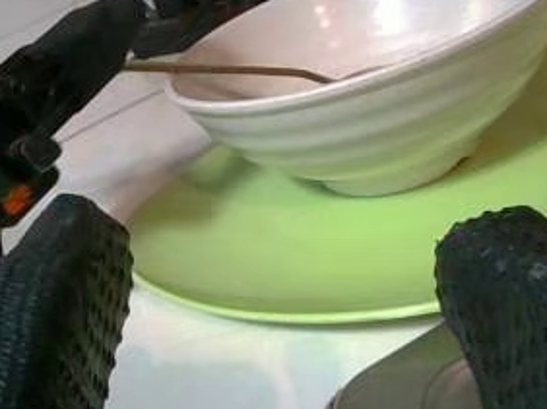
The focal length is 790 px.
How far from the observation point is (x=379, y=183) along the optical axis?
0.283 m

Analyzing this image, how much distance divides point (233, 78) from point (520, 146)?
0.126 metres

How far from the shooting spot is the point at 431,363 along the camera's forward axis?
0.706ft

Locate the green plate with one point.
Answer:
(454, 212)

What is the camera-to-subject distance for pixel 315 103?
24.1 cm

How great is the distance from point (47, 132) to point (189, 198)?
0.269 feet

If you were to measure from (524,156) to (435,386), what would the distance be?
115mm

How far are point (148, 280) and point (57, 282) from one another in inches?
8.83

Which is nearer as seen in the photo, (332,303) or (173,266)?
(332,303)

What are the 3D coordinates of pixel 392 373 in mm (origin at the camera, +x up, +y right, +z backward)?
(-46, 33, -217)

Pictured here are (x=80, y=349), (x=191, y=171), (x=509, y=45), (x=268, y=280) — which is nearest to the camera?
(x=80, y=349)

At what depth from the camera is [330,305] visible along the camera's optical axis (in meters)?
0.243

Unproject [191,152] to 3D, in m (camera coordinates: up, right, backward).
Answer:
(0.030, -0.047, -0.436)

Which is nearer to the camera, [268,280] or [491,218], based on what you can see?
[491,218]

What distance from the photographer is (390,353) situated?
224 millimetres

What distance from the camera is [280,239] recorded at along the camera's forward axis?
0.993ft

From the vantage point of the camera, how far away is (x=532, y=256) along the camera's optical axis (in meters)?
0.084

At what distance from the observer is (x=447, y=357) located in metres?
0.214
